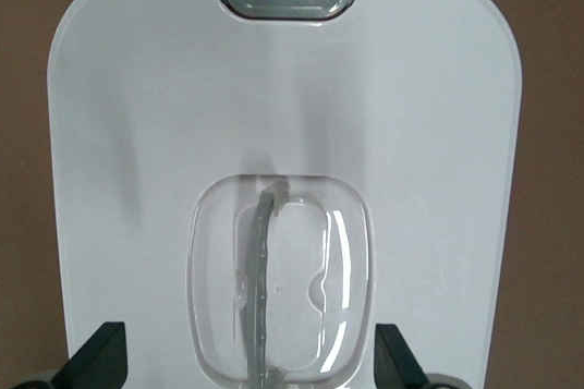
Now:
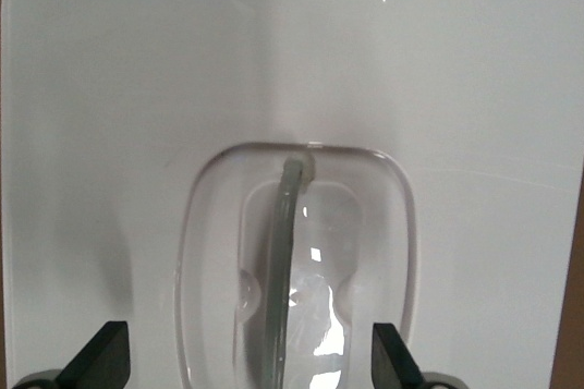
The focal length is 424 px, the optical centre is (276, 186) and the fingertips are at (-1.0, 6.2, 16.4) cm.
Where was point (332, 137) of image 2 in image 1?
[303, 169]
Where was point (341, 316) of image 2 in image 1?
[315, 304]
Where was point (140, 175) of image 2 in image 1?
[155, 203]
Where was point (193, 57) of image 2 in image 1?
[190, 111]
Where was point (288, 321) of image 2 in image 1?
[268, 310]
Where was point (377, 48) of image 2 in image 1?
[333, 98]
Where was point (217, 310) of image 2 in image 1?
[220, 300]
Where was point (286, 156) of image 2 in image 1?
[267, 184]
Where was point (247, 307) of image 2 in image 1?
[242, 298]
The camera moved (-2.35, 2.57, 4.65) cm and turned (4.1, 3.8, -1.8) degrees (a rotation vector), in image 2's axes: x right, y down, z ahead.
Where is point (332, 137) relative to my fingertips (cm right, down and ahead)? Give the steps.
In image 1: (303, 169)
Lens distortion: small
Without the rotation = (303, 169) rotated by (-4.1, -3.8, 1.8) degrees = (275, 200)
Shift in y = 200 - 137 = 63 px
Pixels from centre = 200 - 186 = 14 px
Depth = (focal length * move down - pixels from centre * move ahead) / shift = (424 * 2.57 - 14 * 4.65) / 63 = (1089.68 - 65.1) / 63 = 1024.58 / 63 = 16.3 cm
Right of the camera = (x - centre x) * depth / focal length = (332 - 276) * 16.3 / 424 = 2.2 cm
Down from the camera = (y - centre y) * depth / focal length = (137 - 186) * 16.3 / 424 = -1.9 cm
From the fingertips = (right, down, depth) - fingertips = (2.2, -1.9, 16.3) - (-1.0, 6.2, 16.4) = (3.2, -8.1, -0.1) cm
Would the fingertips close on that exact spot? no
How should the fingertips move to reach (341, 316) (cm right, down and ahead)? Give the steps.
In image 1: (315, 304)
Lens distortion: small
Without the rotation = (315, 304) rotated by (-4.1, -3.8, 1.8) degrees = (283, 338)
Shift in x = 283 - 341 = -58 px
Pixels from centre = 283 - 276 = 7 px
Depth = (focal length * move right - pixels from centre * move ahead) / shift = (424 * (-2.35) - 7 * 4.65) / (-58) = (-996.4 - 32.55) / (-58) = -1028.95 / (-58) = 17.7 cm
Right of the camera = (x - centre x) * depth / focal length = (341 - 276) * 17.7 / 424 = 2.7 cm
Down from the camera = (y - centre y) * depth / focal length = (316 - 186) * 17.7 / 424 = 5.4 cm
From the fingertips = (right, down, depth) - fingertips = (2.7, 5.4, 17.7) - (-1.0, 6.2, 16.4) = (3.7, -0.8, 1.3) cm
Would the fingertips close on that exact spot? maybe
